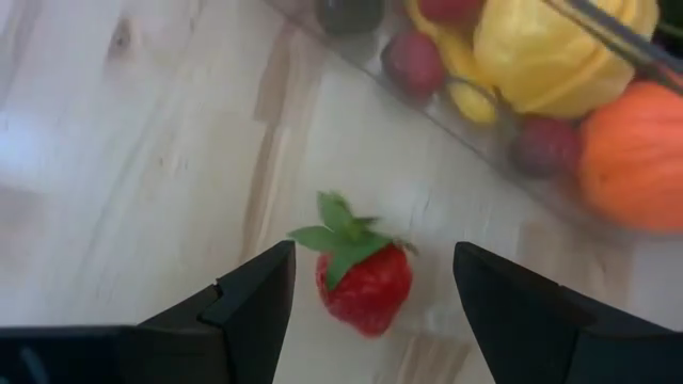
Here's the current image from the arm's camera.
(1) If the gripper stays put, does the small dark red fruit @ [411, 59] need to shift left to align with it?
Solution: yes
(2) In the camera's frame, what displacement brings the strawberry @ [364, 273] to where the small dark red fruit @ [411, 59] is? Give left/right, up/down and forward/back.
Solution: right by 1.9 centimeters, up by 7.8 centimeters, forward by 1.9 centimeters
